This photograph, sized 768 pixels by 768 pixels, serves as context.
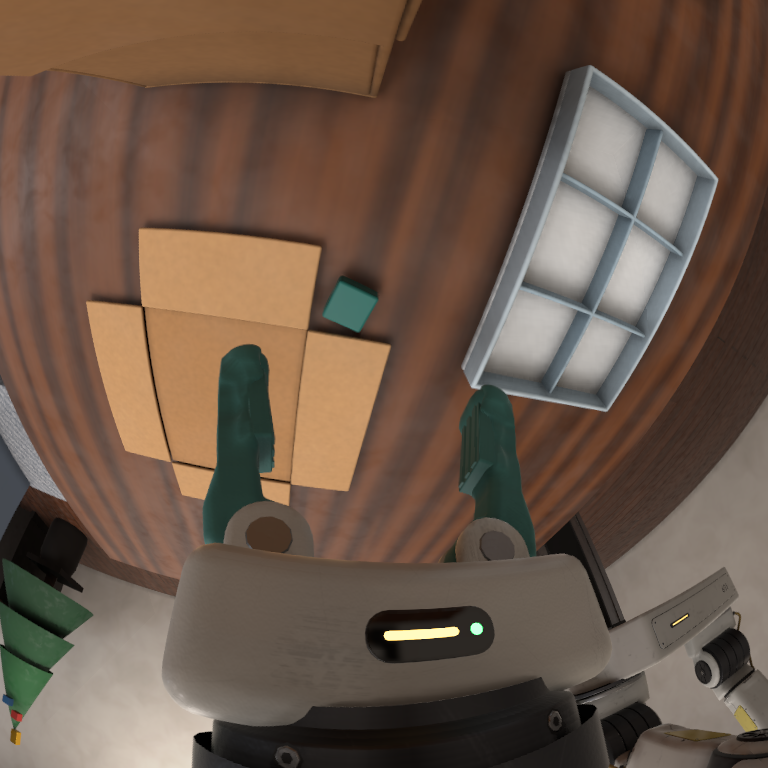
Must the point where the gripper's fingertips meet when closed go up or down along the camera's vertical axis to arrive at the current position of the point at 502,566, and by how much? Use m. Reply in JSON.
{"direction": "down", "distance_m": 0.030}

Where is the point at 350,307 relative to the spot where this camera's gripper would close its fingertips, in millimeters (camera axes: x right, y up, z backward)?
(-15, 47, -72)

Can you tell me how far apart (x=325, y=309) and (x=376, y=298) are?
0.031m

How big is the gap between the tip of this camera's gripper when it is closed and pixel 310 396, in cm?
12.6

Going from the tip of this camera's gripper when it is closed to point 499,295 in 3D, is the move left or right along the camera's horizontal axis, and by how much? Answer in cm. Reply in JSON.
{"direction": "right", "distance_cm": 7.6}

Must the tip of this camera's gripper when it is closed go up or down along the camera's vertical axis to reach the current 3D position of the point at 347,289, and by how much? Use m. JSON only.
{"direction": "up", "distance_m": 0.056}

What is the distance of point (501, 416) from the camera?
112 millimetres

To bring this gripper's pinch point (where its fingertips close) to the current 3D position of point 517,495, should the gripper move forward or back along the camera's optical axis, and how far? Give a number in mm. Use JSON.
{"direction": "back", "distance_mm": 37}

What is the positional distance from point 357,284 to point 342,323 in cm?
2.5

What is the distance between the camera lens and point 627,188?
0.158 m

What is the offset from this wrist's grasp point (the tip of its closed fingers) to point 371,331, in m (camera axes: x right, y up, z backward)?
(-0.003, 0.036, -0.097)

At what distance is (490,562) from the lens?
0.169 ft

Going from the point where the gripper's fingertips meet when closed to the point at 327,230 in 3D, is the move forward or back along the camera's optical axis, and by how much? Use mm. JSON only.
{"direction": "forward", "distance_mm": 56}

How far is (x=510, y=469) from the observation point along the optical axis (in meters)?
0.094

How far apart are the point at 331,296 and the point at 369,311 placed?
0.024m

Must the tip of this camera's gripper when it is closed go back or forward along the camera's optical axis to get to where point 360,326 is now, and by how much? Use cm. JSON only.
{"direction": "forward", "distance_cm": 8.0}

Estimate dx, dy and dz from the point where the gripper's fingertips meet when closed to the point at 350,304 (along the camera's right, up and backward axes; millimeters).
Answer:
(-15, 48, -71)

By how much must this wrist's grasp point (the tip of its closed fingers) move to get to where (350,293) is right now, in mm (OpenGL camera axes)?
(-14, 54, -67)

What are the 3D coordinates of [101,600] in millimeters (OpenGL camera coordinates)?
(-2969, -2276, -2148)

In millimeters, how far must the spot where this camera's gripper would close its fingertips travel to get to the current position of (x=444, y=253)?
114
